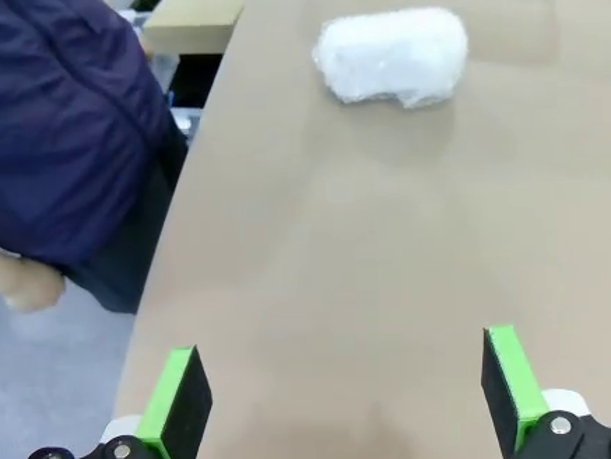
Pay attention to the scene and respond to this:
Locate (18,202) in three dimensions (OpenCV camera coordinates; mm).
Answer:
(-335, -28, 528)

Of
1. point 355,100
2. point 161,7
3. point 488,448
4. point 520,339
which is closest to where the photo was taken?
point 488,448

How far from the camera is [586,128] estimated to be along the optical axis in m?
0.511

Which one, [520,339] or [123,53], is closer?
[520,339]

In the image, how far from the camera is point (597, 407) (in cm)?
39.8

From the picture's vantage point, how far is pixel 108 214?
63.3 centimetres

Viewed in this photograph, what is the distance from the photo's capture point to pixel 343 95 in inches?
21.24

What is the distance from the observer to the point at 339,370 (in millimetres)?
450

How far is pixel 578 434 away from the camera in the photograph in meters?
0.084

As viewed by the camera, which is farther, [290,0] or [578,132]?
[290,0]

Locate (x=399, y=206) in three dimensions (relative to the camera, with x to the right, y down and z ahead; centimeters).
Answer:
(9.4, -2.3, 50.5)

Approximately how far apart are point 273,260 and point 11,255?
37.5 cm

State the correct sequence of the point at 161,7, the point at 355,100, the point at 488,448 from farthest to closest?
the point at 161,7, the point at 355,100, the point at 488,448

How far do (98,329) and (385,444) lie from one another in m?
1.374

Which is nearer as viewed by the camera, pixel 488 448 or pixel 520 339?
pixel 488 448

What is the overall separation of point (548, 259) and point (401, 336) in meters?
0.166

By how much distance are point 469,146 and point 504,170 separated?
4.6cm

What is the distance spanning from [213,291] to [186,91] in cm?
132.0

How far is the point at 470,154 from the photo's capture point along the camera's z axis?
1.695ft

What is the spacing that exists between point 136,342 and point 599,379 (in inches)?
17.78

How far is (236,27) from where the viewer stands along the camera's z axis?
0.632 meters

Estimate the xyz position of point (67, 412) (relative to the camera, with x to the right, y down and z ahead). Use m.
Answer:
(-0.774, 0.593, 1.453)

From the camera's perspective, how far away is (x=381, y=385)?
43.9 cm
